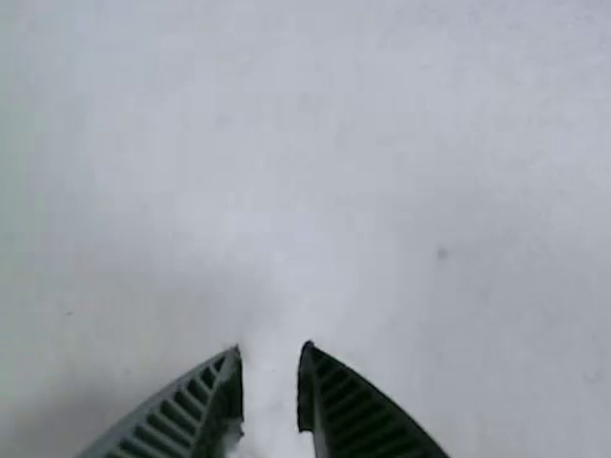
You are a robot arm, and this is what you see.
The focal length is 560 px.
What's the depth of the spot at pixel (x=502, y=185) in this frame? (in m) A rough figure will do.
roughly 0.20 m
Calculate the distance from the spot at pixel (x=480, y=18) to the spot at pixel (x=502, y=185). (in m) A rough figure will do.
roughly 0.07 m
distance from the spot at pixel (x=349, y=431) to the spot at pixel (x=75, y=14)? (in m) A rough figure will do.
roughly 0.16 m
